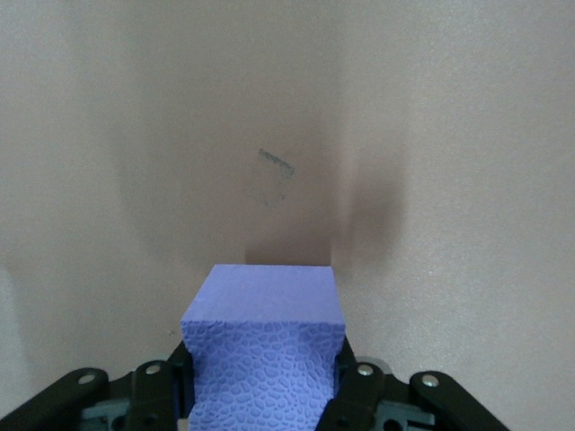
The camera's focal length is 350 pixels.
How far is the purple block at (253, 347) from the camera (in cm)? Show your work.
Real size: about 5.7 cm
Endpoints: (187, 347), (340, 347)
Size in the image = 340 - 187 = 153 px
Depth = focal length * real size / size in the image = 350 * 5.7 / 153 = 13.0 cm
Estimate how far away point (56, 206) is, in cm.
20.1
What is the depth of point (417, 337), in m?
0.178
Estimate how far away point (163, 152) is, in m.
0.181
